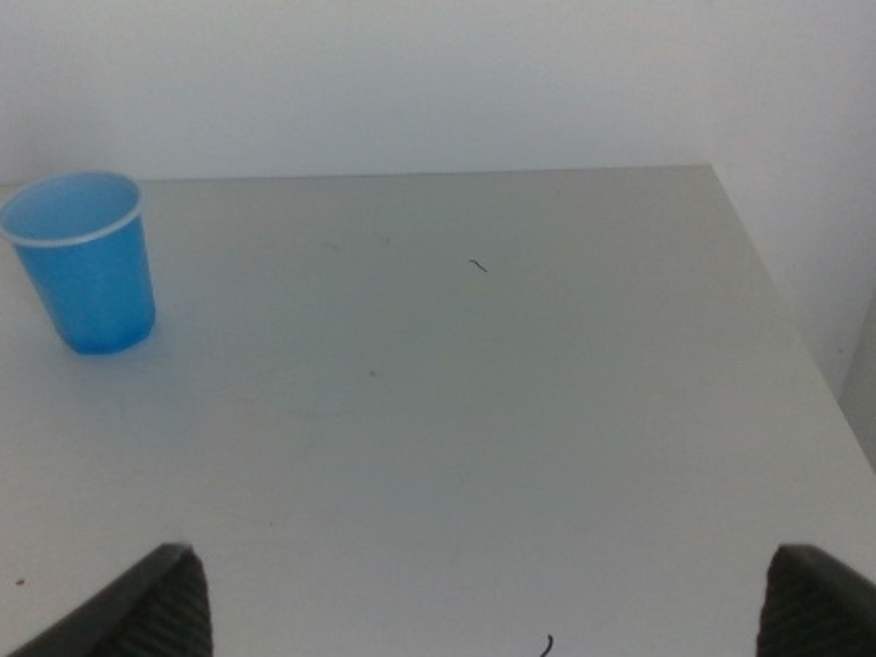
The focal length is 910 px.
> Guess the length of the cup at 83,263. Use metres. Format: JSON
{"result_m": 0.094}
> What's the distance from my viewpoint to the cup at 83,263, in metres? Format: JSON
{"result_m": 0.446}
